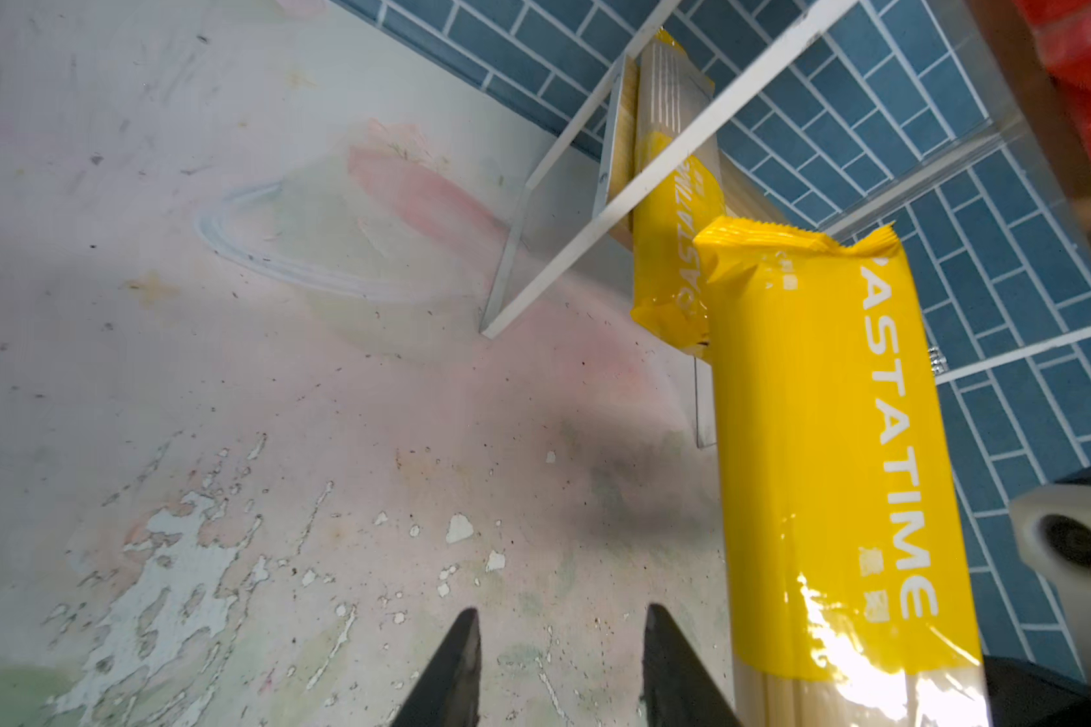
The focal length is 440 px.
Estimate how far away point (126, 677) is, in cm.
20.1
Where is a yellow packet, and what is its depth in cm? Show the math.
Pixel: (843, 533)
Endpoints: (720, 462), (945, 441)
Size in the image = √((945 − 720)² + (462 − 441)²) = 226 px
Actual size ≈ 7.5 cm
Depth = focal length × actual size / size in the image = 440 × 7.5 / 226 = 14.6 cm
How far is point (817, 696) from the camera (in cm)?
12.6
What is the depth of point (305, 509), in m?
0.267
